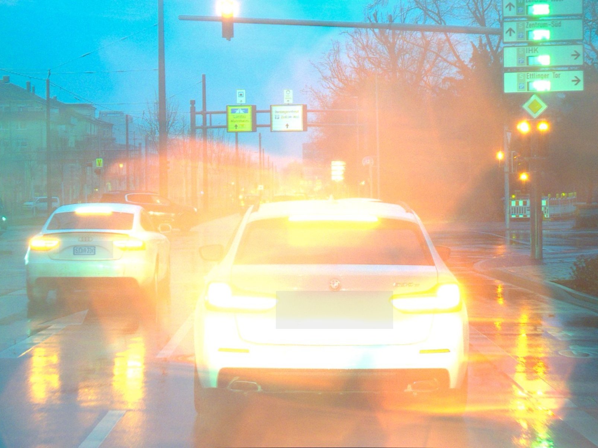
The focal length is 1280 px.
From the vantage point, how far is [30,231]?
17.5 meters

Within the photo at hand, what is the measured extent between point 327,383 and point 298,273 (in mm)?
669

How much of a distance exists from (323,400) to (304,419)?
0.16 meters

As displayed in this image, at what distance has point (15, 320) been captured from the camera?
56.8ft

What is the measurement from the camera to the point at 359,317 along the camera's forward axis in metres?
7.58

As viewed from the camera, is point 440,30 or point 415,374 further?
point 440,30

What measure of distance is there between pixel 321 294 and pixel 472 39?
71.6 feet

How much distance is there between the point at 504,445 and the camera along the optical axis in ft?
24.6

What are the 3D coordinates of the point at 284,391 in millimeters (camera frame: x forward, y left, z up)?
(7572, 86, -981)

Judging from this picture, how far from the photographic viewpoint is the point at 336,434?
752 cm

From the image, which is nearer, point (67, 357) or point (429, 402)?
point (429, 402)

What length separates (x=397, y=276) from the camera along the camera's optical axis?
7625 millimetres

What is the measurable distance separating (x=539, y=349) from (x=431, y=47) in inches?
861

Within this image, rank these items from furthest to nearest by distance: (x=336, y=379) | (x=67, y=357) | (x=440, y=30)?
(x=440, y=30), (x=67, y=357), (x=336, y=379)

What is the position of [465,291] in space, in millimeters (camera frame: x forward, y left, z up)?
(7699, -1000, -404)

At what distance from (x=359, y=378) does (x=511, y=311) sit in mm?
980

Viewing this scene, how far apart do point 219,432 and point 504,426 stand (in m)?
1.67

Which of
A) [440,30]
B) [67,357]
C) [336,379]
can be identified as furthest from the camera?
[440,30]

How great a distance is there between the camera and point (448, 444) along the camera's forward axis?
296 inches

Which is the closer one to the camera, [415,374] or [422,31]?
[415,374]

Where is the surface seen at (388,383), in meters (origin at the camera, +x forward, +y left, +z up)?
(7.58, -0.53, -0.94)

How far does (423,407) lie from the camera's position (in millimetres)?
7527

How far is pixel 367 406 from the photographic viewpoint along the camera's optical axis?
754 centimetres
